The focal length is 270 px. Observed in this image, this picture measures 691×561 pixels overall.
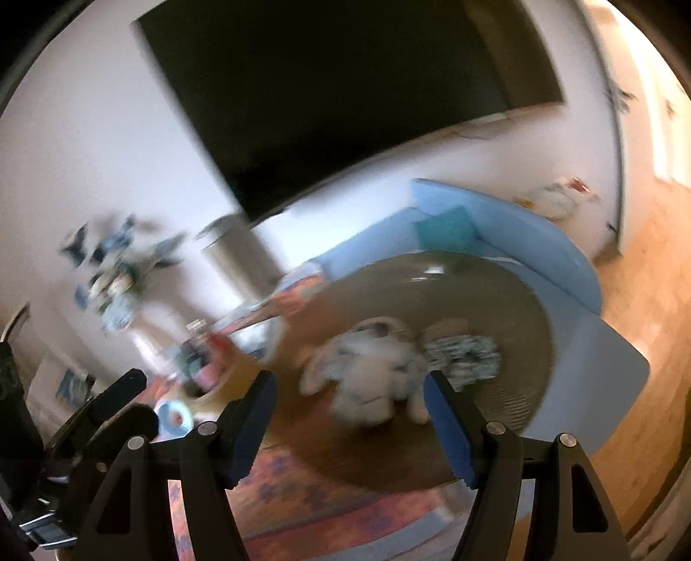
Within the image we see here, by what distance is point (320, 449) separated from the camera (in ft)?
0.68

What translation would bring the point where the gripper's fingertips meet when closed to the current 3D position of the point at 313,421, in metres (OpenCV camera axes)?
(-0.035, 0.075, 0.111)

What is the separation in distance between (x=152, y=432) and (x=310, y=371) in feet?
0.65

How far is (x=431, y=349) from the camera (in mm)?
268

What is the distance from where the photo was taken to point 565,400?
7.18 inches

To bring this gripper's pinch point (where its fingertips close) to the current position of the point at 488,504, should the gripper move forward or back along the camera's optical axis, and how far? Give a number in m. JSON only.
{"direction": "back", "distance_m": 0.087}

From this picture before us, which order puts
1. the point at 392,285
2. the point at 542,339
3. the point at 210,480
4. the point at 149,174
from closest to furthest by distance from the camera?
the point at 210,480
the point at 542,339
the point at 392,285
the point at 149,174

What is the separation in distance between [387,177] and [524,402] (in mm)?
534

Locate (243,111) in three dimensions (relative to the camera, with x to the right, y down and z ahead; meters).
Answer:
(-0.170, -0.316, 0.322)

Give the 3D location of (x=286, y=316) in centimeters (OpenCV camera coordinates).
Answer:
(-10.9, 1.8, 46.4)

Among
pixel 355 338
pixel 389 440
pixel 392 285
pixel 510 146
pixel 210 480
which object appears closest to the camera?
pixel 210 480

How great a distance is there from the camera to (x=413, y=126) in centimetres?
40.9

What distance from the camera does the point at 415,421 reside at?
228 mm

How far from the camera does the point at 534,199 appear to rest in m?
0.68

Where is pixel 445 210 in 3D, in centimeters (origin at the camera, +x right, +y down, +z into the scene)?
(18.7, -18.5, 46.5)

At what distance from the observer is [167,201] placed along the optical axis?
429mm

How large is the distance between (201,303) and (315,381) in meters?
0.44

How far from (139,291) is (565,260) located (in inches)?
28.72

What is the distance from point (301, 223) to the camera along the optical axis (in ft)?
1.82

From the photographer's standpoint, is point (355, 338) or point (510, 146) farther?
point (510, 146)

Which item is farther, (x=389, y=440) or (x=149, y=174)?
(x=149, y=174)

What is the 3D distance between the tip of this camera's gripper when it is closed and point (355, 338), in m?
0.15

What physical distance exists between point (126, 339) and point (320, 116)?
2.353ft

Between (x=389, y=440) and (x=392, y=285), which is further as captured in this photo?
(x=392, y=285)

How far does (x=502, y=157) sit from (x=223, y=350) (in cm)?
81.8

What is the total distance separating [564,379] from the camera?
19.7 centimetres

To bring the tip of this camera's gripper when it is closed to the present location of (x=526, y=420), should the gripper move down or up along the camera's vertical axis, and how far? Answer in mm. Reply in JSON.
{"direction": "down", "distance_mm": 42}
